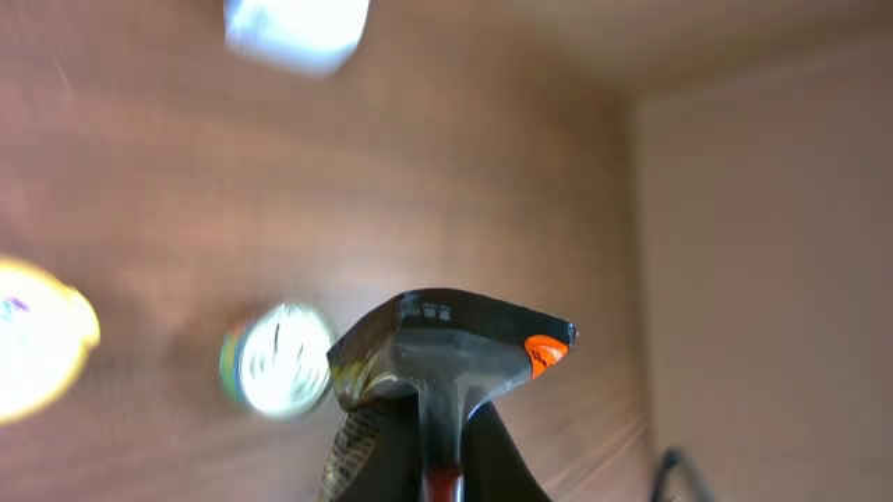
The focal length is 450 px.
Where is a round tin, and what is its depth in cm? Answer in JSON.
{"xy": [274, 363], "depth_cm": 29.6}
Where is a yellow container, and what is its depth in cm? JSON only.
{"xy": [48, 315], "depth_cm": 16.8}
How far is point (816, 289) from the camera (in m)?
0.73
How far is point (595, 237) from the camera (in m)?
0.77
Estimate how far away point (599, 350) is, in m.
0.74
